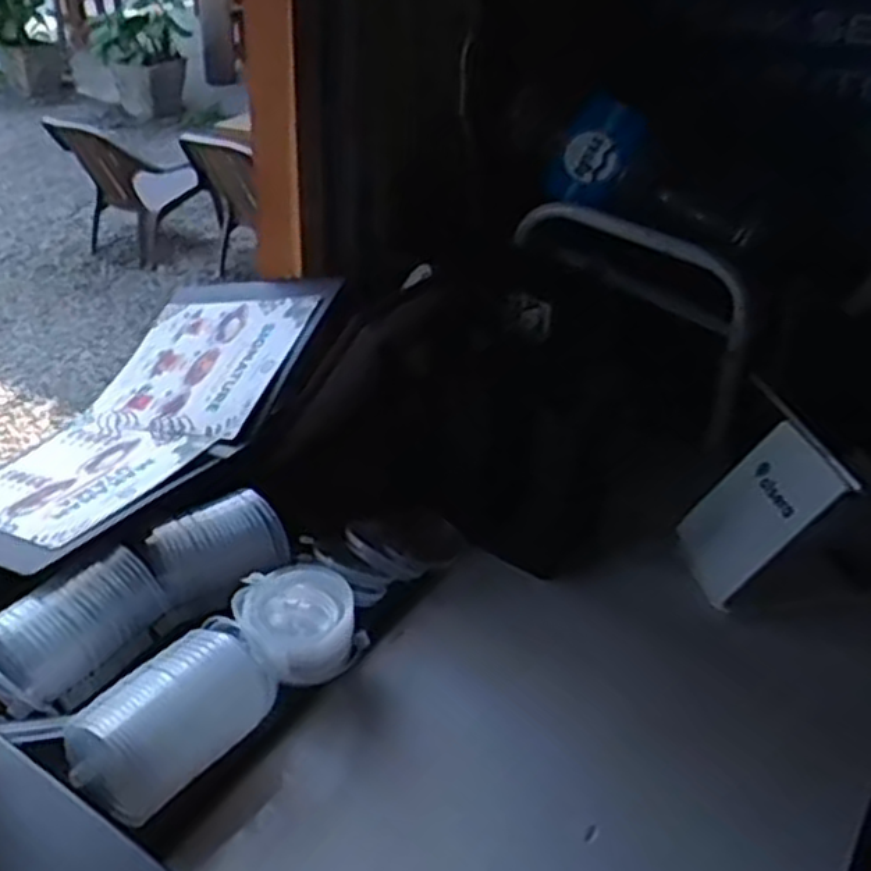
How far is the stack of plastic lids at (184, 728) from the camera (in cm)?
75.0
